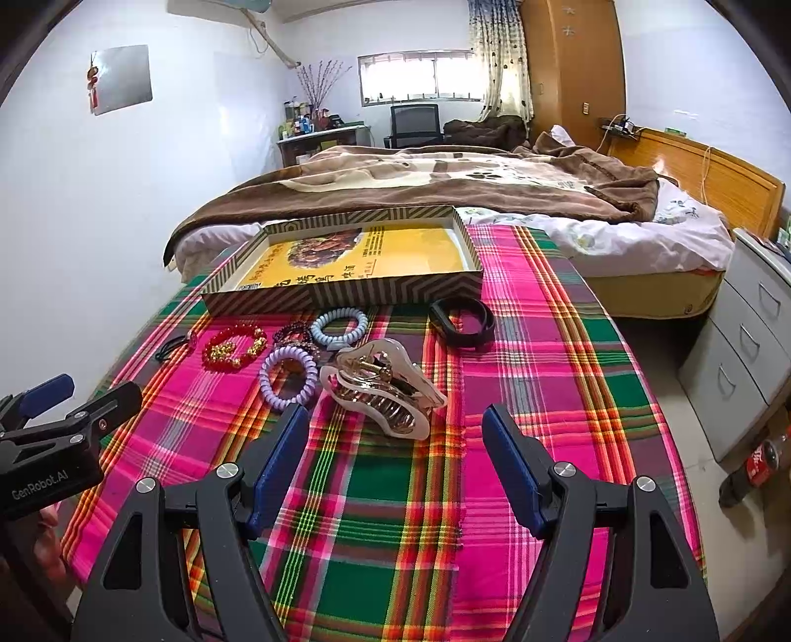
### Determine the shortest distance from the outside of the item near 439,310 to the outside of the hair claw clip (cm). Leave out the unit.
6.1

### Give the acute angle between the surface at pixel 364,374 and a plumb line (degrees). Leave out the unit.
76

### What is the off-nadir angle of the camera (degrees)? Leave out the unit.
52

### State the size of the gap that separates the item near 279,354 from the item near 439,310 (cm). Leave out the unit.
10.6

